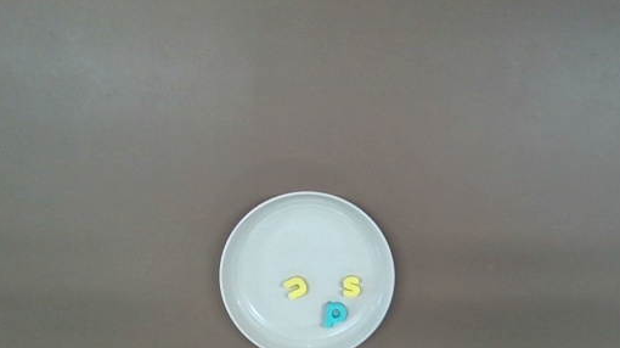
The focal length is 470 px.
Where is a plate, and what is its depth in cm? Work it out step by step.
Pixel: (306, 268)
Edges: (220, 276), (394, 276)
Apparent size = 394 - 220 = 174 px
True size: about 19.7 cm
Distance = focal length * true size / apparent size = 470 * 19.7 / 174 = 53.2 cm
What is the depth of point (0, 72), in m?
0.517
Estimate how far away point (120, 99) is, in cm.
52.2
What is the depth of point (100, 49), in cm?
51.4
